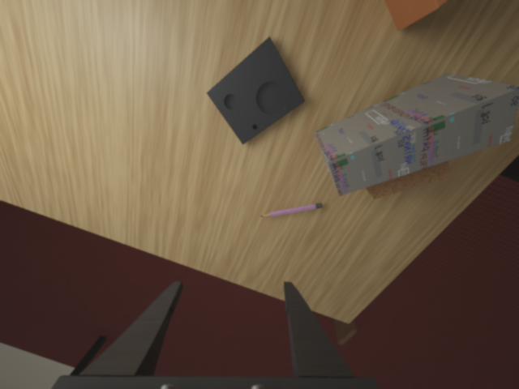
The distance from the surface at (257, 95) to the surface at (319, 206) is 0.174 m.
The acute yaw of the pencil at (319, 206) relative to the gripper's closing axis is 17°.
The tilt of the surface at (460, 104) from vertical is 12°.
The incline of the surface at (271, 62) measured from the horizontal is 0°.
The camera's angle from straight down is 28°.
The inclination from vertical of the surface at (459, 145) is 78°.
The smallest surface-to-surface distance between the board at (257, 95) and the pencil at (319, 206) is 0.114 m.
